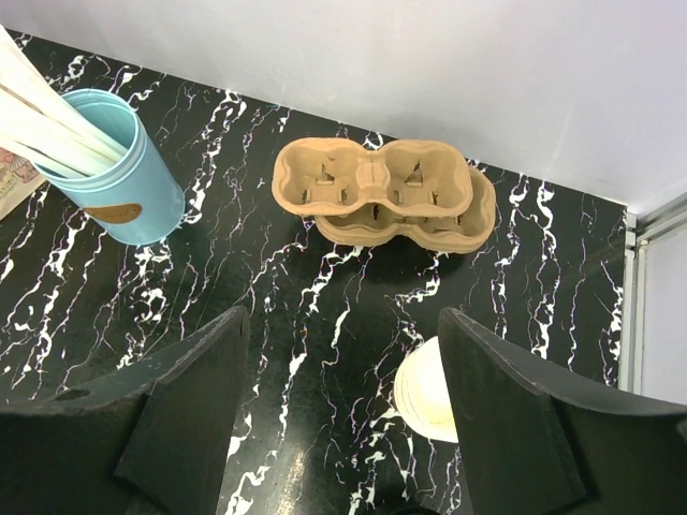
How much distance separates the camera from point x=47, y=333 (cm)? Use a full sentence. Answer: The camera sees point x=47, y=333 at a depth of 48.3 centimetres.
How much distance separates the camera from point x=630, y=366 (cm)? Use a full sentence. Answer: The camera sees point x=630, y=366 at a depth of 52.2 centimetres.
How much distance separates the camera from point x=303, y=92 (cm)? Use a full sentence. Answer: The camera sees point x=303, y=92 at a depth of 57.8 centimetres.
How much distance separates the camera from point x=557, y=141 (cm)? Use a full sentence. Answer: The camera sees point x=557, y=141 at a depth of 52.8 centimetres.
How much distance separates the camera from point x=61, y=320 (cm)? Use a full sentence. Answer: The camera sees point x=61, y=320 at a depth of 49.0 centimetres.
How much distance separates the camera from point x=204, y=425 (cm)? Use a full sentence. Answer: The camera sees point x=204, y=425 at a depth of 10.3 centimetres.
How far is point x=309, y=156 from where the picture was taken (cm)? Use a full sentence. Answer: The distance between the lens and point x=309, y=156 is 47.8 centimetres.
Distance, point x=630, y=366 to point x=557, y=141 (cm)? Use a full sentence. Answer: The straight-line distance between point x=630, y=366 and point x=557, y=141 is 29.8 centimetres.
